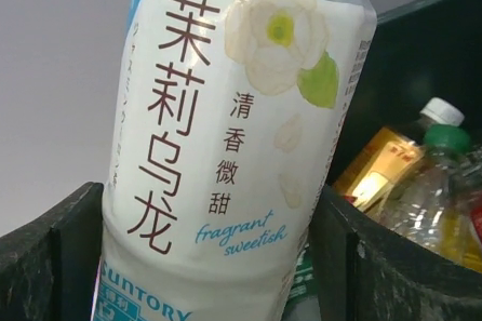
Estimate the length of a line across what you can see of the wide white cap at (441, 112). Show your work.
Real size: about 2.9 cm
Opposite edges: (427, 104), (460, 122)
Size in pixels = sqrt((460 - 427)^2 + (122 - 104)^2) = 38 px
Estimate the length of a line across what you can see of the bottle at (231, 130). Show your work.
Real size: about 5.1 cm
Opposite edges: (117, 115), (335, 145)
Size in pixels = sqrt((335 - 117)^2 + (145 - 115)^2) = 220 px
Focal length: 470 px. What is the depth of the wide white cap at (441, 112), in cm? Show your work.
Depth = focal length * real size / size in pixels = 470 * 2.9 / 38 = 35.9 cm
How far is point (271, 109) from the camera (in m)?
0.096
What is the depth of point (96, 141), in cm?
56.0
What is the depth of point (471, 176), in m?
0.411
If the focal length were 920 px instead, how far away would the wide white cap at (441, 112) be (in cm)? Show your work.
Depth = focal length * real size / size in pixels = 920 * 2.9 / 38 = 70.2 cm
